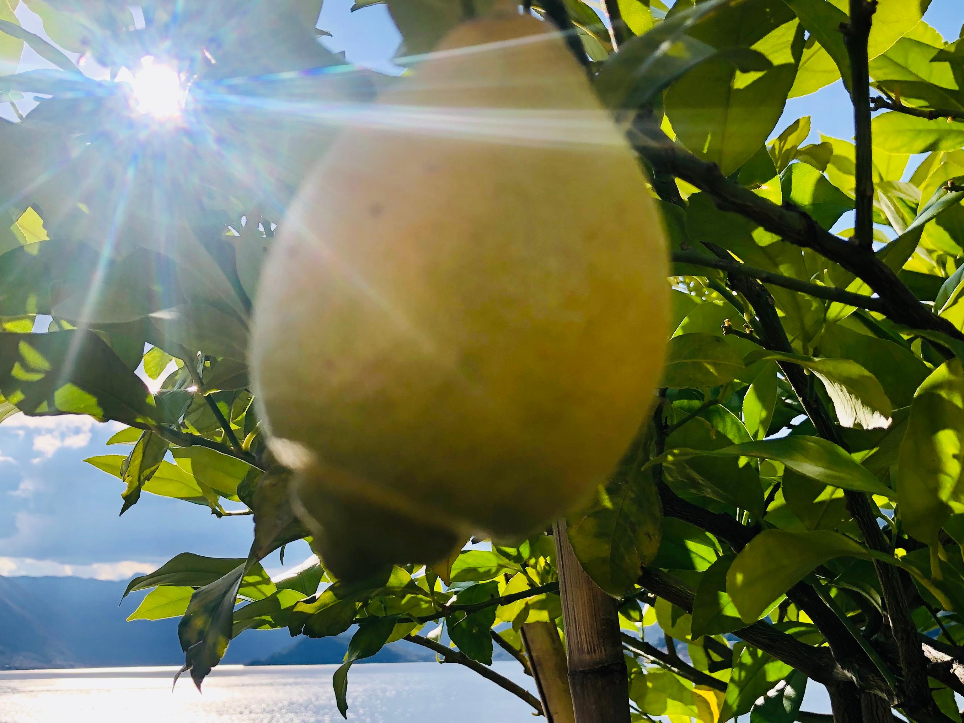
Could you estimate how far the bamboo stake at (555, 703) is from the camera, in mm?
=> Around 1036mm.
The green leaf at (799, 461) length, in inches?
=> Around 4in.
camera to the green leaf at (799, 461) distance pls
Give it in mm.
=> Around 537mm.
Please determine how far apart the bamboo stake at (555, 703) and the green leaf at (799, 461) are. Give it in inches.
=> Around 22in.
